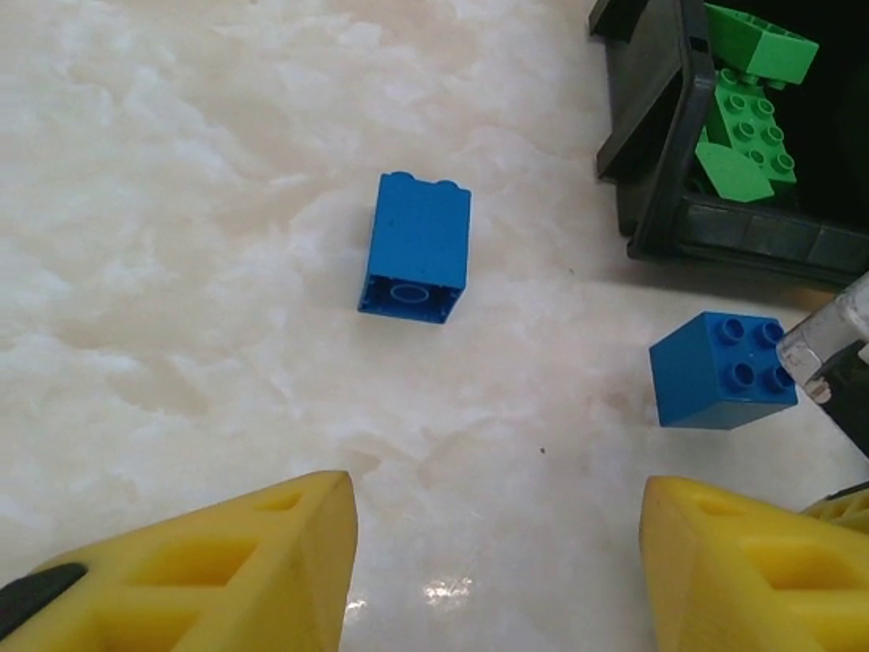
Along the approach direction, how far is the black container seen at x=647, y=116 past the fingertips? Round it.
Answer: It's 7 in.
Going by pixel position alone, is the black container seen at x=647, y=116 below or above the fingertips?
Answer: In the photo, the black container seen at x=647, y=116 is above the fingertips.
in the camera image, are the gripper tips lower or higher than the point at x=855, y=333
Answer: In the camera image, the gripper tips appear lower than the point at x=855, y=333.
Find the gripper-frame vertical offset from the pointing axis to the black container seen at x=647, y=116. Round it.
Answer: Go 1 in up.
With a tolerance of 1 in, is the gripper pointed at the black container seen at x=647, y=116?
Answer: No.
